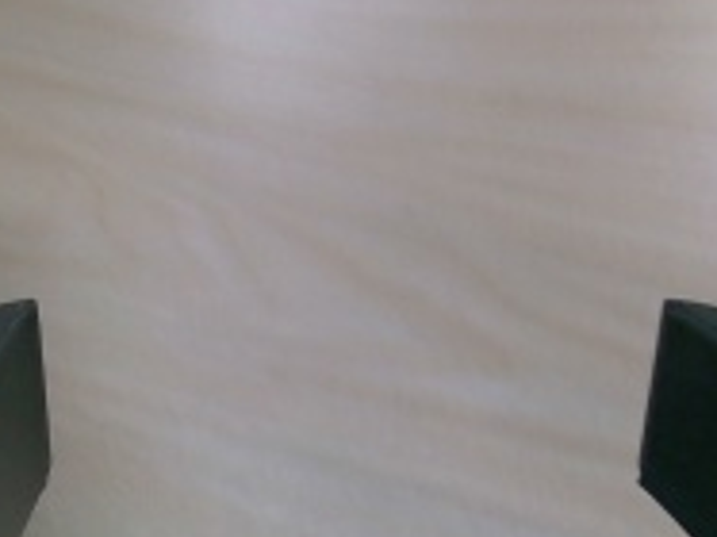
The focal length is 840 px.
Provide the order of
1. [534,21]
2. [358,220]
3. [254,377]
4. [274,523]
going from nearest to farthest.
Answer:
[274,523], [254,377], [358,220], [534,21]

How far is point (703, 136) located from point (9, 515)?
0.194m

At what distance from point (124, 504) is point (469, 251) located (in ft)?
0.326

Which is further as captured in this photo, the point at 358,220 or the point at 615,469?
the point at 358,220

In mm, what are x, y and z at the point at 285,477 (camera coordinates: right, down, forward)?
(-16, 44, 172)

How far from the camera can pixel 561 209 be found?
0.693ft

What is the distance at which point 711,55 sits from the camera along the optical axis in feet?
0.789

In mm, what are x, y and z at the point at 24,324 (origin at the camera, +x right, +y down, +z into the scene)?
(-38, 6, 91)

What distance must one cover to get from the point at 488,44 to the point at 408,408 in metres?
0.122

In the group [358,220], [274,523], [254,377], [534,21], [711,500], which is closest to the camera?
[711,500]

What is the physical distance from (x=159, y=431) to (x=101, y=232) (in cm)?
6.4

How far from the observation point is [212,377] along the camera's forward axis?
0.617ft

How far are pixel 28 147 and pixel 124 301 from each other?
0.229 ft

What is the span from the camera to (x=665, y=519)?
16.2cm

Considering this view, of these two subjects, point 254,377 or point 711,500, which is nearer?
point 711,500

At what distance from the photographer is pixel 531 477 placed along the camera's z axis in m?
0.169

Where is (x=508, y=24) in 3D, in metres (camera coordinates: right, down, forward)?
(0.044, -0.072, 0.256)

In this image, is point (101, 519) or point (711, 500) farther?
point (101, 519)

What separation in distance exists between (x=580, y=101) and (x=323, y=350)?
0.336ft

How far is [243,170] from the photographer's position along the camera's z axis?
0.228 meters

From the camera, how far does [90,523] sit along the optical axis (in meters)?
0.168

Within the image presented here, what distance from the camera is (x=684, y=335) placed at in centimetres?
9.7

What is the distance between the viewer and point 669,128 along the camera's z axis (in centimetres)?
22.5
